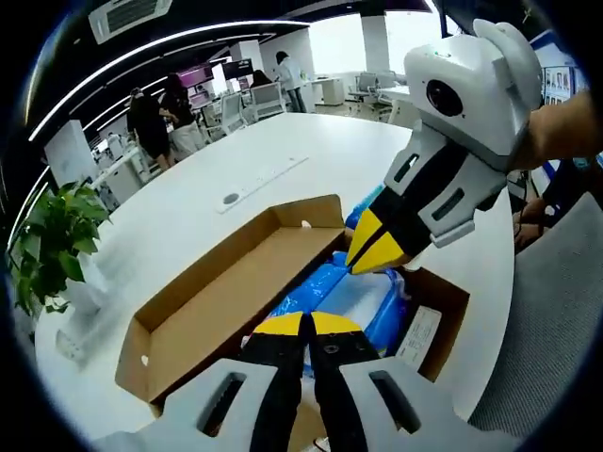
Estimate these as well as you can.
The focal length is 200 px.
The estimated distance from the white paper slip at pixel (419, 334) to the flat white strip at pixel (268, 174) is 48 cm.
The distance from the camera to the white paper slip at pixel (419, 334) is 14 cm.
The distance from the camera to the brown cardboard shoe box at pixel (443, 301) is 16 cm.
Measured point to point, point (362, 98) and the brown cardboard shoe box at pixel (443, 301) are 489 cm apart.
